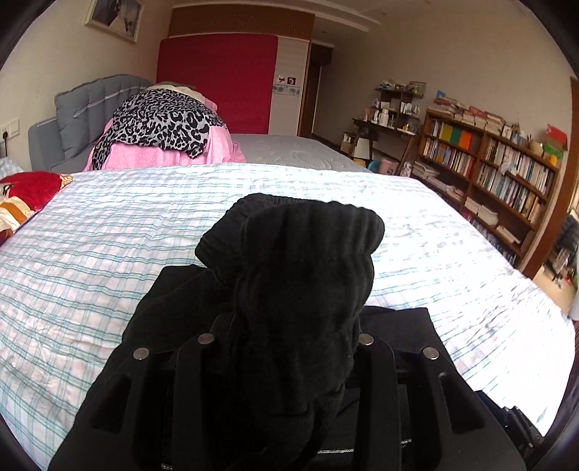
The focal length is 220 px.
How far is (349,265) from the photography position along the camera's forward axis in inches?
3.30

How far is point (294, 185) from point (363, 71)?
4001 mm

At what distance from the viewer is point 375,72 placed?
273.5cm

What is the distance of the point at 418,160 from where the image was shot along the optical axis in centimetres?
216.2

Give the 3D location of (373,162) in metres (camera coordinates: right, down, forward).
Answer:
(1.270, -1.112, 2.948)

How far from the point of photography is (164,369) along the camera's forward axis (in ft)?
0.200

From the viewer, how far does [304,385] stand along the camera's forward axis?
0.215ft

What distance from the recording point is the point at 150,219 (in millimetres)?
396

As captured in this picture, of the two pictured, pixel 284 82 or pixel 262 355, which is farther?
pixel 284 82

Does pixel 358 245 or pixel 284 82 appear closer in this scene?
pixel 358 245

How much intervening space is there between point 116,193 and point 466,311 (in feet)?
2.626

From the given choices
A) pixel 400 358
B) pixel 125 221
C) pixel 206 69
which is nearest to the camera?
pixel 400 358

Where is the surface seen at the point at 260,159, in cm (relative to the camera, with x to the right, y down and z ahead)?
(-18.6, -56.1, 149.9)

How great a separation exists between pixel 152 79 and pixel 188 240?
3.443 metres

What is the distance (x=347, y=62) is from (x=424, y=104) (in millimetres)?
2422

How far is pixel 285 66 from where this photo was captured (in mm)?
2871

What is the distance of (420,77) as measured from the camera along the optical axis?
1953 mm
